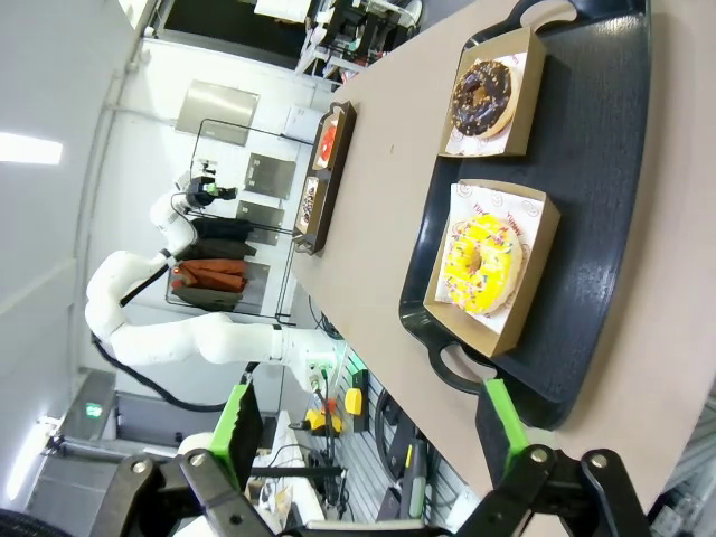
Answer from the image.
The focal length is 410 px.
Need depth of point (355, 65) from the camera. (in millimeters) 2999 millimeters
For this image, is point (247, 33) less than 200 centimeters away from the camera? no
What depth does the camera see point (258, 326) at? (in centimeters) 110.3 centimeters
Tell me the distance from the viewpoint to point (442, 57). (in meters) 0.567 meters
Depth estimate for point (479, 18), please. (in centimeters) 48.0 centimeters
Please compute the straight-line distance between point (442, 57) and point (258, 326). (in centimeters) 83.0 centimeters
